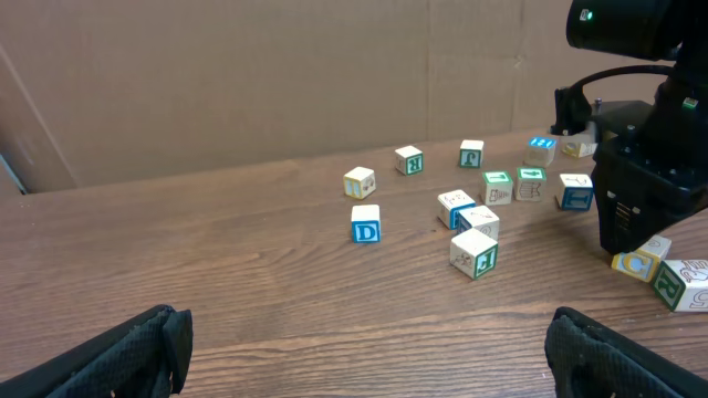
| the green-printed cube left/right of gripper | right |
